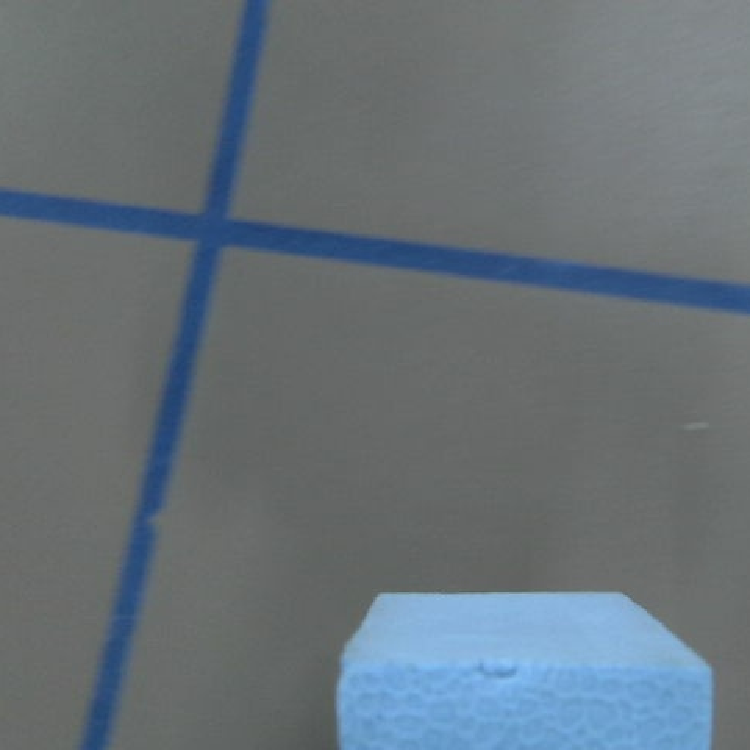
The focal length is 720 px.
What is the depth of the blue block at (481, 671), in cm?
12.9
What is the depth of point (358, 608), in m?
0.275
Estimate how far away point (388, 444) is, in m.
0.280
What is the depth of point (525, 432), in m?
0.278
